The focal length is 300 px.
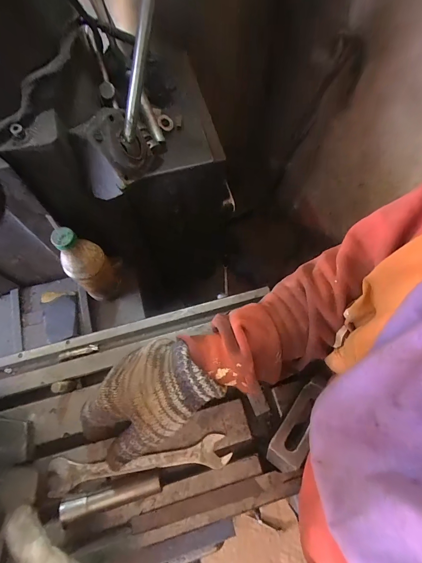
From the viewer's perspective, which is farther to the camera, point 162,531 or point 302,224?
point 302,224

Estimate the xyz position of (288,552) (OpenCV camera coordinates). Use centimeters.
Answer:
(27.1, 95.3, 105.4)

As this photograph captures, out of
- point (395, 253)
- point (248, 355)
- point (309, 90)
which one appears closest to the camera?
point (395, 253)

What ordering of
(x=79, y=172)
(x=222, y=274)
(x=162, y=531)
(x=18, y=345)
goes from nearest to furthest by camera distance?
(x=162, y=531) < (x=79, y=172) < (x=18, y=345) < (x=222, y=274)

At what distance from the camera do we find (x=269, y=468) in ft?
1.165

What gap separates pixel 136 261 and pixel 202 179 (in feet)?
1.299

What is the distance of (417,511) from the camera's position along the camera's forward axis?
0.163m

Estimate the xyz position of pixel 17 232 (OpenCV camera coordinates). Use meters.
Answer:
(-0.288, -0.073, 0.446)

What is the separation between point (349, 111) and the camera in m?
0.876

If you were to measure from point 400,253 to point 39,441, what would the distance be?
416mm

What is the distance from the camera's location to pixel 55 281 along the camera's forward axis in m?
0.594

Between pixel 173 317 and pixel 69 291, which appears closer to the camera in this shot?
pixel 173 317

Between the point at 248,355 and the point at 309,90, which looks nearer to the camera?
the point at 248,355

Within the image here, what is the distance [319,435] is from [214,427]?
0.167 m

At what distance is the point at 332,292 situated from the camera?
30.3cm

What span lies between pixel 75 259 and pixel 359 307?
15.13 inches

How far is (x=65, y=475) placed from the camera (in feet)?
1.091

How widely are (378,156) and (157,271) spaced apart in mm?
846

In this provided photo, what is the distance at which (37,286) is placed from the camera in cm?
58.4

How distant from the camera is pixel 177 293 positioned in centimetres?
128.2

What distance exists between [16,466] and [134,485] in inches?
5.01

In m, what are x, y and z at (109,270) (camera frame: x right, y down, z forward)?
(-0.178, -0.020, 0.528)

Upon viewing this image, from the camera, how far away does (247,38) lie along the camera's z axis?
68.6 cm
